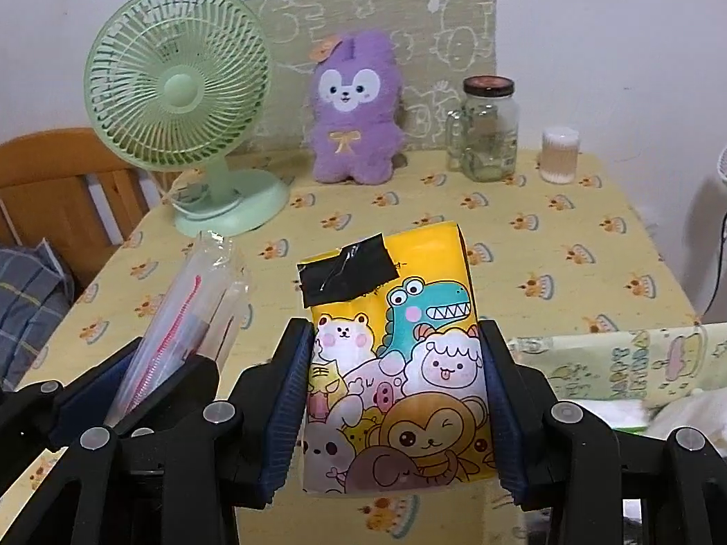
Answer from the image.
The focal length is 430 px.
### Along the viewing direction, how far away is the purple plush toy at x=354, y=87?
22.5 in.

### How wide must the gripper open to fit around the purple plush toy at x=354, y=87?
4.7 in.

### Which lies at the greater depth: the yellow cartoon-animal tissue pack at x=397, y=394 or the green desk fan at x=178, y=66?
The green desk fan.

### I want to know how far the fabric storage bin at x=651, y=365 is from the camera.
8.9 in.

